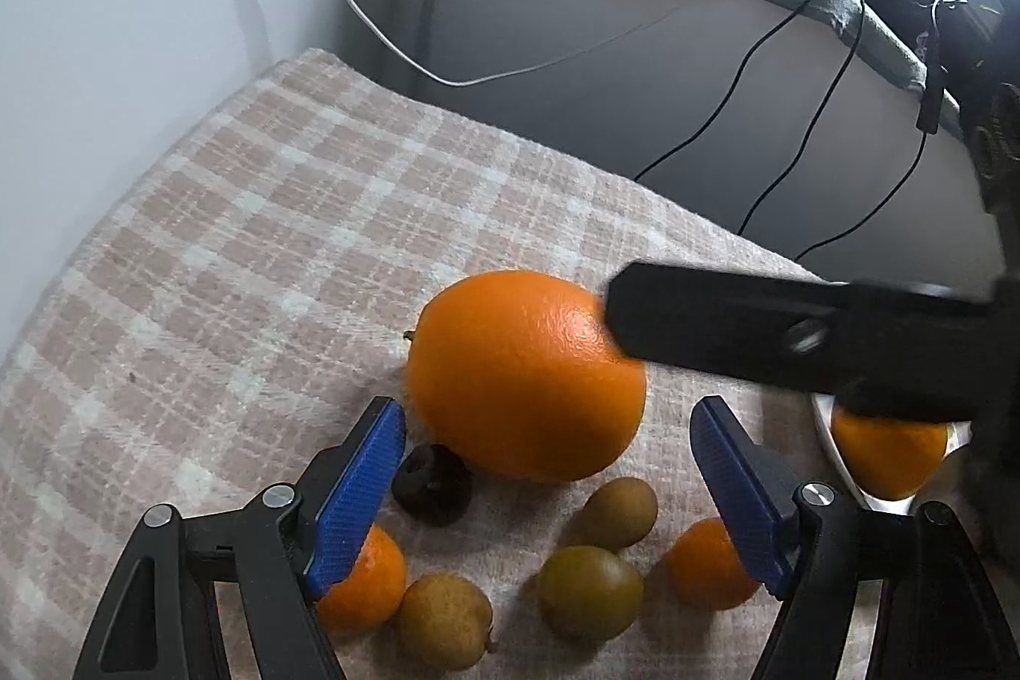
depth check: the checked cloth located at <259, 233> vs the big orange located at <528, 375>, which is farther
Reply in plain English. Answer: Of the checked cloth located at <259, 233> and the big orange located at <528, 375>, the one with the larger depth is the checked cloth.
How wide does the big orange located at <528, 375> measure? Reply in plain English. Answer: Measured across, the big orange located at <528, 375> comes to 6.9 centimeters.
